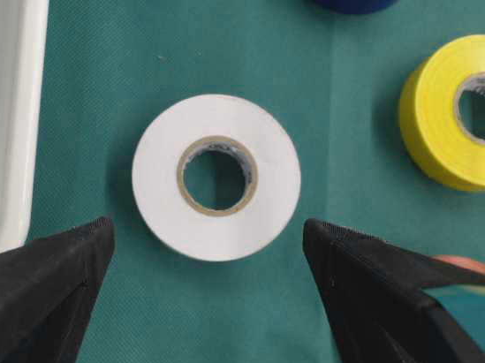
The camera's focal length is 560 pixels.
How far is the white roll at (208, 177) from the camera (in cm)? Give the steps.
Real size ≈ 7.6 cm
Edge pixels: (132, 177), (300, 177)
Size in the image = 300 − 132 = 168 px
Depth = focal length × real size / size in the image = 560 × 7.6 / 168 = 25.3 cm
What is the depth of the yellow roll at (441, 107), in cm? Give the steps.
Real size ≈ 6.6 cm
Edge pixels: (441, 47), (441, 183)
Size in the image = 183 − 47 = 136 px
Depth = focal length × real size / size in the image = 560 × 6.6 / 136 = 27.2 cm
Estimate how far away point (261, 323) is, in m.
0.27
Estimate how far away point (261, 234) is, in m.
0.25
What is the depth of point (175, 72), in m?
0.28
